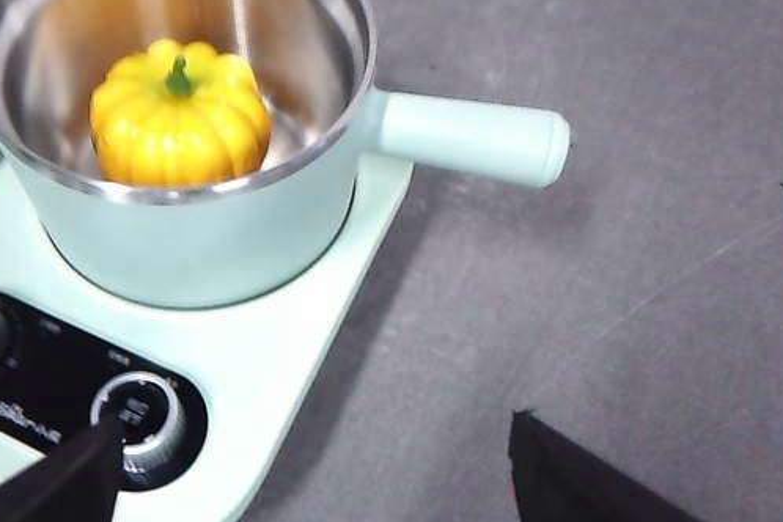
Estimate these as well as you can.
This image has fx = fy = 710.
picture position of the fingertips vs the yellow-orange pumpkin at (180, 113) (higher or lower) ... lower
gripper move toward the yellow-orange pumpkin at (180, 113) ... 58 mm to the left; 24 mm up; 201 mm forward
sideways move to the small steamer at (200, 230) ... 43 mm to the left
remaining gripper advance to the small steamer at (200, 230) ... 144 mm
